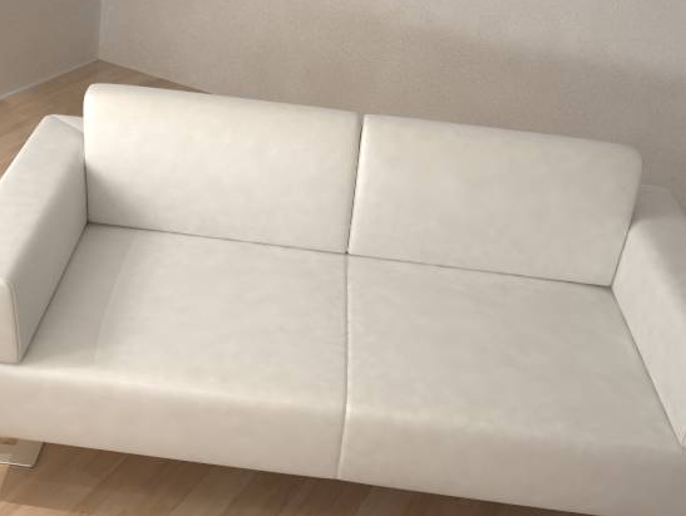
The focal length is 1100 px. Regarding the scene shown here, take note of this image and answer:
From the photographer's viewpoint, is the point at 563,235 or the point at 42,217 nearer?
the point at 42,217

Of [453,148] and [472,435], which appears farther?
[453,148]

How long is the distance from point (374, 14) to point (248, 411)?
7.69ft

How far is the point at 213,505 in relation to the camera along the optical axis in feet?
8.82

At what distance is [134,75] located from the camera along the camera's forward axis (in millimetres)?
4935

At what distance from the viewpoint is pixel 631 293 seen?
284 centimetres

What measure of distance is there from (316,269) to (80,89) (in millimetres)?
2263

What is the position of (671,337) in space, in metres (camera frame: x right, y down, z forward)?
(0.72, 0.16, 2.58)

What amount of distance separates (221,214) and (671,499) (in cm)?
122

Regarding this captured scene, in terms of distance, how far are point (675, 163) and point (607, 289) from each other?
1297mm

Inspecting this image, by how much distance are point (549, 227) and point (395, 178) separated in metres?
0.41

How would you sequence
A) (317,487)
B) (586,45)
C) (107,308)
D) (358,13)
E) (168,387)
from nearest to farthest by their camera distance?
1. (168,387)
2. (107,308)
3. (317,487)
4. (586,45)
5. (358,13)

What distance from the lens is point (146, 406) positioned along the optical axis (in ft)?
7.97

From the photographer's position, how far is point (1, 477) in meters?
2.66

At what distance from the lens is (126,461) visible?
109 inches

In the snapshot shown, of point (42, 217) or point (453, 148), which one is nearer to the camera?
point (42, 217)

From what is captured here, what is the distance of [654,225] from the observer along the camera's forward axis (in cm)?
291

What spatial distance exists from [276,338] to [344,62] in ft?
7.15

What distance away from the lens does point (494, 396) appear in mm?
2517

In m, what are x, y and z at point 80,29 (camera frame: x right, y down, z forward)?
(-1.19, -1.01, 4.86)

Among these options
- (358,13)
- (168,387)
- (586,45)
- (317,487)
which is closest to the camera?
(168,387)

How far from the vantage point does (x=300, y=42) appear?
15.0ft

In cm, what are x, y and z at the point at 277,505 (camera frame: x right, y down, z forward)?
(-16, 55, 272)
